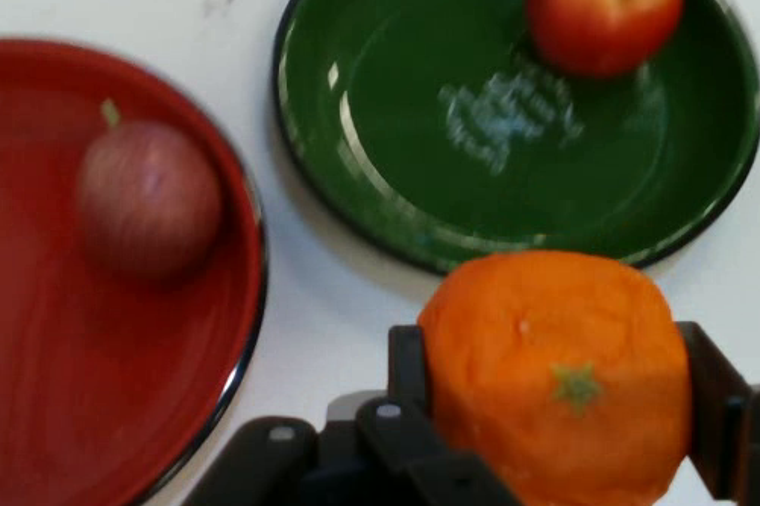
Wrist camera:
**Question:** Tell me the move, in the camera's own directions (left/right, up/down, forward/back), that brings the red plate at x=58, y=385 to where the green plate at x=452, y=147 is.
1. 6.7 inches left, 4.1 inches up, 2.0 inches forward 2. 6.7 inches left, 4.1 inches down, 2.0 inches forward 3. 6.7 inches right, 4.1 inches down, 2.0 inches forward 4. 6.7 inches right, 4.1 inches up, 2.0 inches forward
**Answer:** 4.

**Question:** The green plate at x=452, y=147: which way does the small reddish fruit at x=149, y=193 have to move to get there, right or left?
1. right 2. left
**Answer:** 1.

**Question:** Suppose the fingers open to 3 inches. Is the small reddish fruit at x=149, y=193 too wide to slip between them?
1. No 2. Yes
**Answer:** 1.

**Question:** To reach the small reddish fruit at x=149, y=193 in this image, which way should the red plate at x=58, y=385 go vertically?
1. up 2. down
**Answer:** 1.

